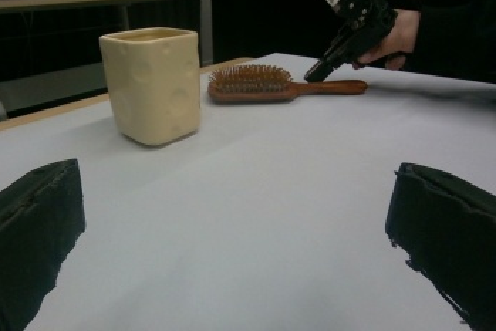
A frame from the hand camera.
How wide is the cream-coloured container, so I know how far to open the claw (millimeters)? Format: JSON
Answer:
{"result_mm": 96}
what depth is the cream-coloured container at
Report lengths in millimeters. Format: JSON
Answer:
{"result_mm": 284}
